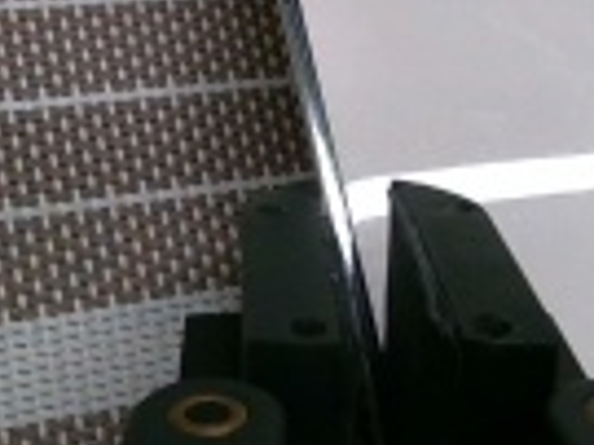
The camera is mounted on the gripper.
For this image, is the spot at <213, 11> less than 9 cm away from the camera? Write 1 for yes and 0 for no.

0

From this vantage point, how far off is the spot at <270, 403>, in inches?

2.8 in or so.

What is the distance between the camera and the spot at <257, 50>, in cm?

Estimated at 12.2 cm.

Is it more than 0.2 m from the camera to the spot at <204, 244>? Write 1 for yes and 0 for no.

0

